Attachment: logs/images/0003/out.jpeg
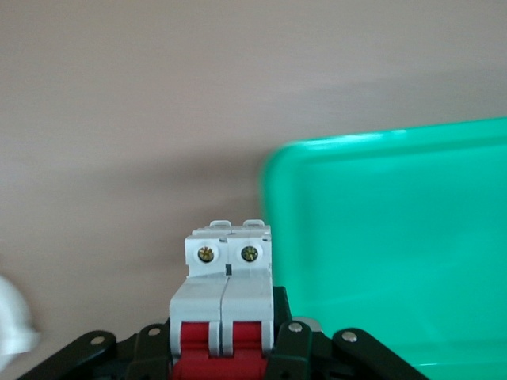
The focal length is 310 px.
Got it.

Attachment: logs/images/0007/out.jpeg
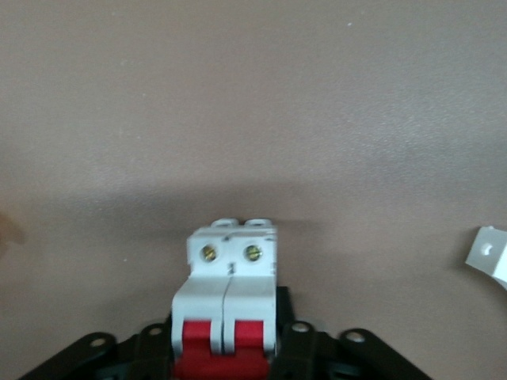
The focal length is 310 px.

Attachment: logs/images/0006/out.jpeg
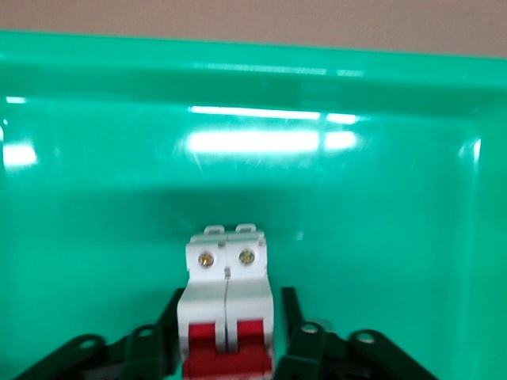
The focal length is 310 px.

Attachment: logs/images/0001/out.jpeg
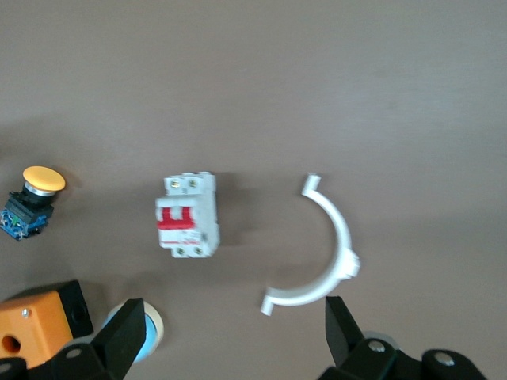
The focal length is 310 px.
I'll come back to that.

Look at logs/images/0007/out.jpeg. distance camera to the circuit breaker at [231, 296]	10.9 centimetres
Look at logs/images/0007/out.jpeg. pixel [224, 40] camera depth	16.1 centimetres
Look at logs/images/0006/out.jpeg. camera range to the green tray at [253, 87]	16.0 centimetres
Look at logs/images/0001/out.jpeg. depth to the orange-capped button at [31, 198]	31.7 centimetres
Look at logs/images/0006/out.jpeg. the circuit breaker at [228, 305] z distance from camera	11.5 centimetres
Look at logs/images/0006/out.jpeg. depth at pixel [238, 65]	14.4 centimetres
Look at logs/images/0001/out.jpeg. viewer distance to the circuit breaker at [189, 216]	26.1 centimetres
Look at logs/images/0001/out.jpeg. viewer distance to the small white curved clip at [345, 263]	29.9 centimetres
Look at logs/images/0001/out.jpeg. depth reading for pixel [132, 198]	33.2 centimetres
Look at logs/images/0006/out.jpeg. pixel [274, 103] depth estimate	17.0 centimetres
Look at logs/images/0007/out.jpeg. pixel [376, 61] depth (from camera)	15.4 centimetres
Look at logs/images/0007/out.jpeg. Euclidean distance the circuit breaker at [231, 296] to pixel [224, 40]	12.8 centimetres
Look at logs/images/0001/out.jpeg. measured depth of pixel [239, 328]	33.7 centimetres
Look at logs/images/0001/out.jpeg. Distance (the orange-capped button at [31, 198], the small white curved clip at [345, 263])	32.8 centimetres
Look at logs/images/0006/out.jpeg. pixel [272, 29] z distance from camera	17.0 centimetres
